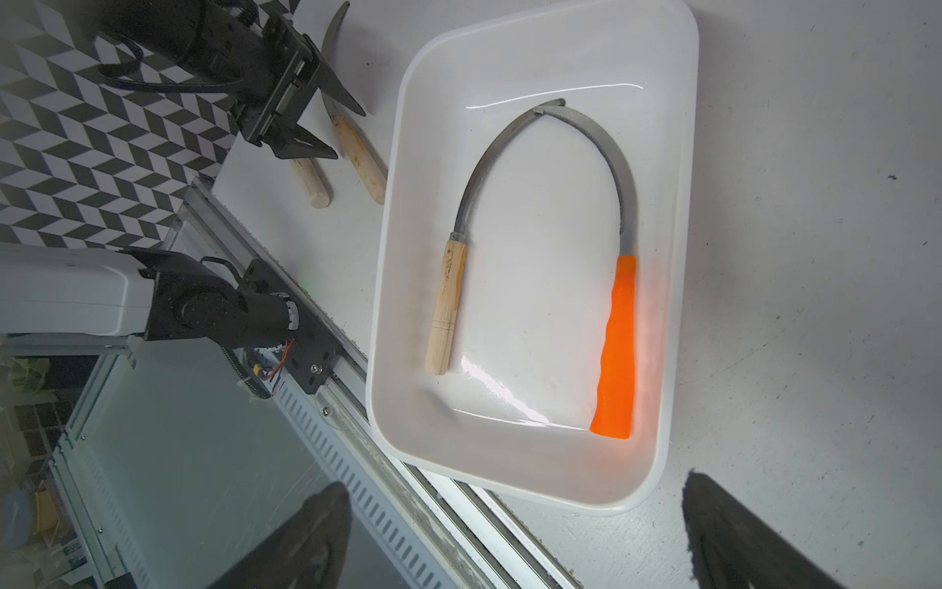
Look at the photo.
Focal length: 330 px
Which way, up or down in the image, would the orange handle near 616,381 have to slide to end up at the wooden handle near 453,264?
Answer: up
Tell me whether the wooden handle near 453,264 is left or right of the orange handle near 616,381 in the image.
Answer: left
